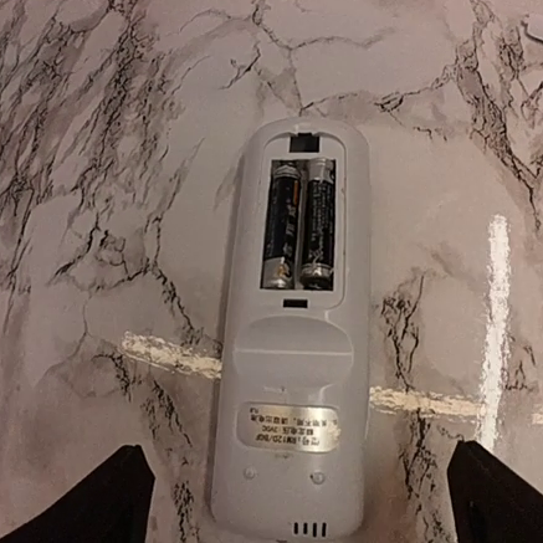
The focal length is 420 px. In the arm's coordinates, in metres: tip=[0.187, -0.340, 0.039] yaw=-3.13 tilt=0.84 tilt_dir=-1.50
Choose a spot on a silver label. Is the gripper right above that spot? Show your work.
Silver label: pixel (266, 425)
Where the gripper would land: (301, 468)
Error right in the image ≈ -0.010 m
Error up in the image ≈ 0.012 m
Image right, in the arm's axes = (cos(yaw), sin(yaw)) = (cos(-3.13), sin(-3.13)) = (-1.000, -0.012)
Image up, in the arm's axes = (-sin(yaw), cos(yaw)) = (0.012, -1.000)
Move = error right · image right + error up · image up = -0.010 · (-1.000, -0.012) + 0.012 · (0.012, -1.000) = (0.010, -0.012) m
Target = tip + move = (0.187, -0.340) + (0.010, -0.012) = (0.197, -0.352) m
Length of the move = √(0.010² + (-0.012)²) = 0.016 m
Lined up (within 0.02 m)? 0.016 < 0.02, so yes
